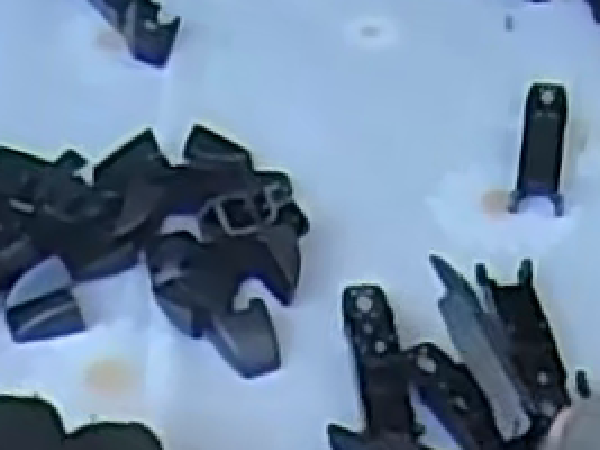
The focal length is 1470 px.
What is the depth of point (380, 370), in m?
0.452
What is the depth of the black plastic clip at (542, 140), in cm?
53.0
